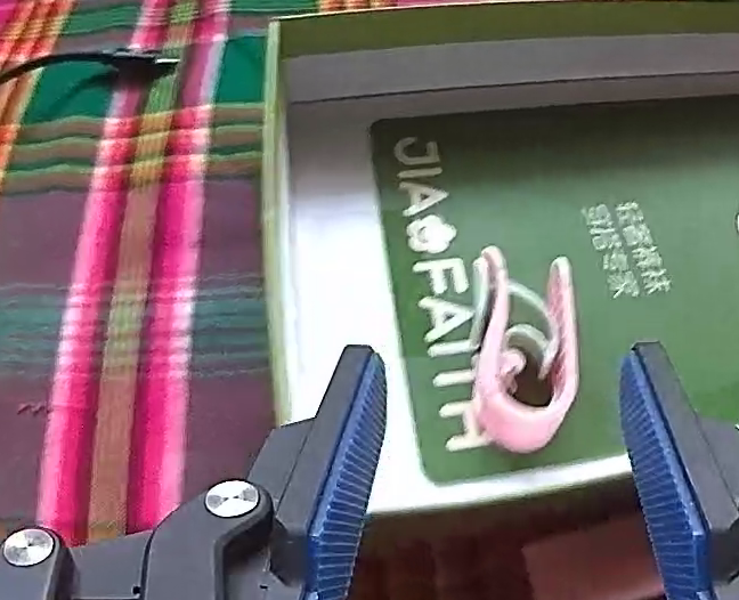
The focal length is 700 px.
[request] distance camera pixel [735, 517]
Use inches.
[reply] Roughly 2.8 inches from the viewpoint.
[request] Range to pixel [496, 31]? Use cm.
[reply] I'd estimate 20.6 centimetres.
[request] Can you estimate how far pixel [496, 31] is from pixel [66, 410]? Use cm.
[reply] approx 16.9 centimetres
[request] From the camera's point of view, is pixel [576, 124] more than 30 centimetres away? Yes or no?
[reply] no
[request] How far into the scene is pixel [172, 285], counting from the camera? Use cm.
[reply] 19.2 centimetres from the camera.
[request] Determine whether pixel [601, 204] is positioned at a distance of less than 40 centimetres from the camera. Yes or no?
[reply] yes
